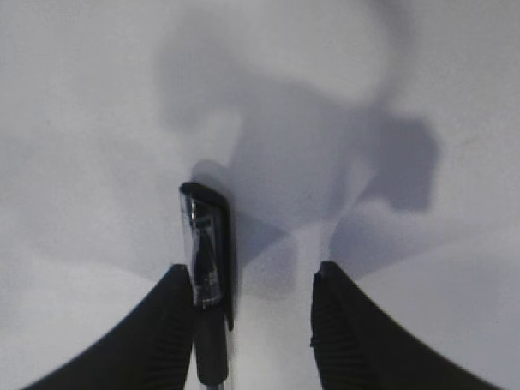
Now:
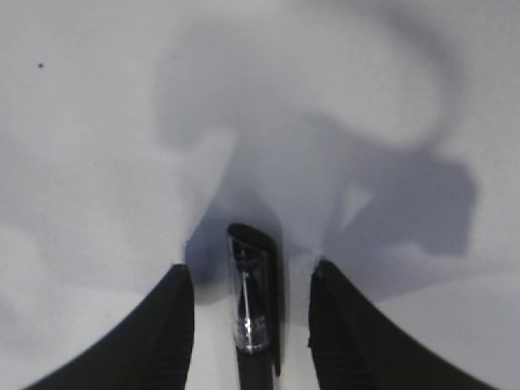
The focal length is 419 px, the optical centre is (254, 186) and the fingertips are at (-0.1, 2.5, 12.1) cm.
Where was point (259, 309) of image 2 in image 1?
[212, 264]
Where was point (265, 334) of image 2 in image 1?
[217, 288]
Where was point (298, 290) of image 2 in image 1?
[251, 245]
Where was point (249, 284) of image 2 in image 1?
[203, 240]
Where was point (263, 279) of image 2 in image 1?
[216, 235]
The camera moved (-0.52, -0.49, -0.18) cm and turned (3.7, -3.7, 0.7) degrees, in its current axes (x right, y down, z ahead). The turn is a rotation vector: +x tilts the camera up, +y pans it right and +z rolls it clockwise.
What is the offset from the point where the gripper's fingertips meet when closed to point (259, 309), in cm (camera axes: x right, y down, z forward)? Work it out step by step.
Same point in image 1: (212, 264)
Lens distortion: small
With the camera's turn undone = (212, 264) rotated by (-3.7, 3.7, -0.7) degrees = (240, 292)
Parallax in x = 240 - 259 = -19 px
Pixels from centre = 240 - 254 = -14 px
Depth = (focal length * move right - pixels from centre * move ahead) / parallax = (419 * (-0.52) - (-14) * (-0.18)) / (-19) = (-217.88 - 2.52) / (-19) = -220.4 / (-19) = 11.6 cm
Right of the camera = (x - centre x) * depth / focal length = (259 - 254) * 11.6 / 419 = 0.1 cm
Down from the camera = (y - centre y) * depth / focal length = (309 - 186) * 11.6 / 419 = 3.4 cm
Offset = (right, down, depth) - fingertips = (0.1, 3.4, 11.6) - (-0.1, 2.5, 12.1) = (0.2, 0.9, -0.5) cm
Between the fingers? yes
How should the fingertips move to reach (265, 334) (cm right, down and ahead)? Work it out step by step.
Same point in image 1: (217, 288)
Lens distortion: small
With the camera's turn undone = (217, 288) rotated by (-3.7, 3.7, -0.7) degrees = (245, 317)
Parallax in x = 245 - 265 = -20 px
Pixels from centre = 245 - 254 = -9 px
Depth = (focal length * move right - pixels from centre * move ahead) / parallax = (419 * (-0.52) - (-9) * (-0.18)) / (-20) = (-217.88 - 1.62) / (-20) = -219.5 / (-20) = 11.0 cm
Right of the camera = (x - centre x) * depth / focal length = (265 - 254) * 11.0 / 419 = 0.3 cm
Down from the camera = (y - centre y) * depth / focal length = (334 - 186) * 11.0 / 419 = 3.9 cm
Offset = (right, down, depth) - fingertips = (0.3, 3.9, 11.0) - (-0.1, 2.5, 12.1) = (0.4, 1.4, -1.1) cm
Between the fingers? yes
